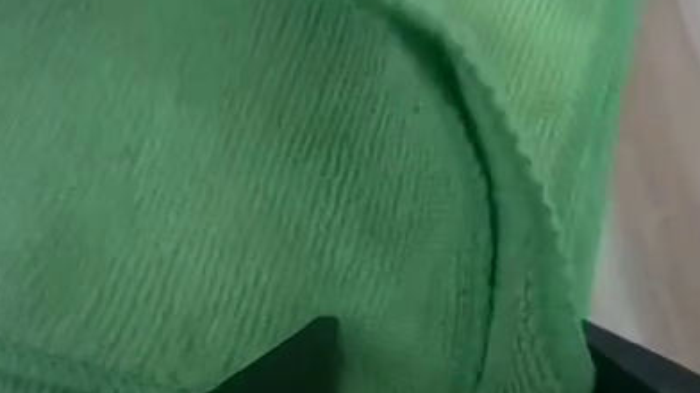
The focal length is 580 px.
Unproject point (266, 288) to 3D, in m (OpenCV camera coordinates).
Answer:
(-0.015, 0.017, 0.107)

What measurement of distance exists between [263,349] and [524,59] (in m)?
0.081

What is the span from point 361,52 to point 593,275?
0.068m

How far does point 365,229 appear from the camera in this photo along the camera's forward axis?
0.110 m

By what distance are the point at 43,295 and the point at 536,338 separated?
86 mm

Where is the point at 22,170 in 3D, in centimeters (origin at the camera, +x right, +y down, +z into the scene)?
(-6.1, -0.5, 11.3)

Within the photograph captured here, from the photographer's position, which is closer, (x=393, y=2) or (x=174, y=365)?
(x=174, y=365)

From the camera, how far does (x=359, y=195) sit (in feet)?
0.368

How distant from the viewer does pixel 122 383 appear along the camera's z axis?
10.1 cm

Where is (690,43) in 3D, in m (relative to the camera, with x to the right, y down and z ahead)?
(0.084, -0.038, 0.139)

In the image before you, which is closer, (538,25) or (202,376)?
(202,376)

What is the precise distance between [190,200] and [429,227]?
0.045m

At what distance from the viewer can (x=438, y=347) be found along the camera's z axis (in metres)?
0.101

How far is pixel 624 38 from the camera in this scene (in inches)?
5.30

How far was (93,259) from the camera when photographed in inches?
4.24

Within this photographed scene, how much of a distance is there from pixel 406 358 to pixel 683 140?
0.085 meters

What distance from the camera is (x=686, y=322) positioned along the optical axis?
118 mm

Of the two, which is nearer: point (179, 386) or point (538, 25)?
point (179, 386)

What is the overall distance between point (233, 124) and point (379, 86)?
0.030 metres

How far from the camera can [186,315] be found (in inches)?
4.11

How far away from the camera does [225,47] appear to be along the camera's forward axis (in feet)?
0.402
